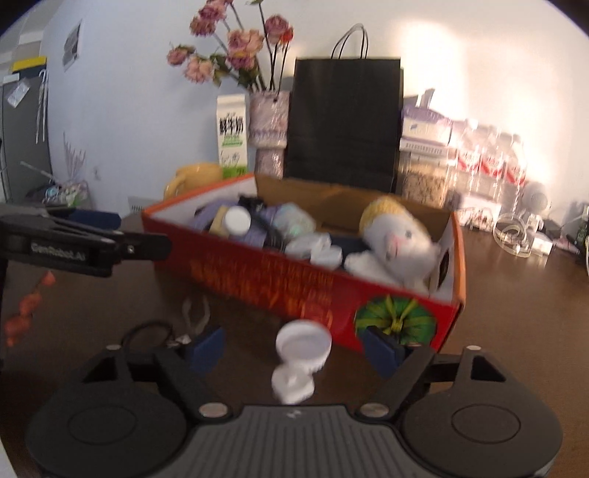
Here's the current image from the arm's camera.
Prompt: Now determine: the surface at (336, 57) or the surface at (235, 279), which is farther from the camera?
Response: surface at (336, 57)

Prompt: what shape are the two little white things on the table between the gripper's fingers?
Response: round

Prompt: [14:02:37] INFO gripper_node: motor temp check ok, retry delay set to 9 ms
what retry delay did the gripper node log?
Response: the retry delay was set to 9 ms.

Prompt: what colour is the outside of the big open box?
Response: red

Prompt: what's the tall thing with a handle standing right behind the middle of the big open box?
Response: a shopping bag

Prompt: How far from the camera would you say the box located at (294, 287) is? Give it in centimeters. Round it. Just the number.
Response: 20

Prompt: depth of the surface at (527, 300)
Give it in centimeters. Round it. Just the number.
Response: 26

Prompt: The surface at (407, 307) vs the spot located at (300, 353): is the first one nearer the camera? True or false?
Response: true

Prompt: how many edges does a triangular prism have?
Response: a triangular prism has nine edges.

